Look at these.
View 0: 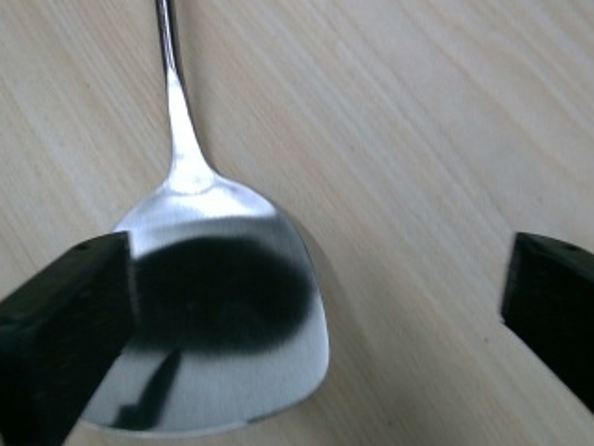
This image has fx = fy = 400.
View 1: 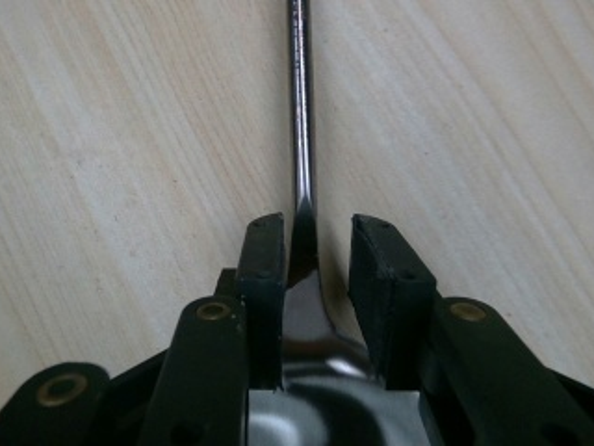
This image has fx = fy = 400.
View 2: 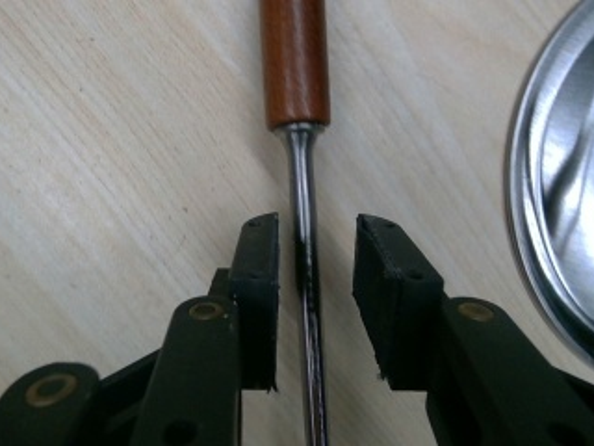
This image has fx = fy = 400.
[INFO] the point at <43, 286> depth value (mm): 113
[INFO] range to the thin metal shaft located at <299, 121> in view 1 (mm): 107
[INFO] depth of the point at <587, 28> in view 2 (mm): 125
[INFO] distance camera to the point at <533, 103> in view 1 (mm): 124
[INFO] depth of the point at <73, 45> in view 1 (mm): 124
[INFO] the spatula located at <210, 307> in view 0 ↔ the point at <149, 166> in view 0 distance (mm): 59
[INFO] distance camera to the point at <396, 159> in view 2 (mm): 125
